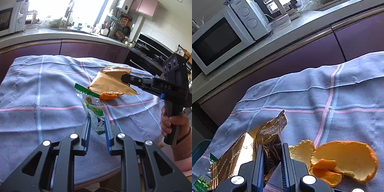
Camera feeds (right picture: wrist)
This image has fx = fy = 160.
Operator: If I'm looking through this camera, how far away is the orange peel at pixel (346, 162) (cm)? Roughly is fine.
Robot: 16 cm
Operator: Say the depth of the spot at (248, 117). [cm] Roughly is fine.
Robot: 36 cm
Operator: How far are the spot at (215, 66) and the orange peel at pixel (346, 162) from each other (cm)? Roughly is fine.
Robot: 89 cm
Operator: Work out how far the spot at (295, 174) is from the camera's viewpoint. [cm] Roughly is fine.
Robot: 8 cm
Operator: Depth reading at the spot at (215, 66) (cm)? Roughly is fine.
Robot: 86 cm
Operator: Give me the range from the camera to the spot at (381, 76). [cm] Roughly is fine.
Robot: 24 cm
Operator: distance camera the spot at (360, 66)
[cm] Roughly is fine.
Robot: 30 cm
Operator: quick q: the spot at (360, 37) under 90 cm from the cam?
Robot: Yes
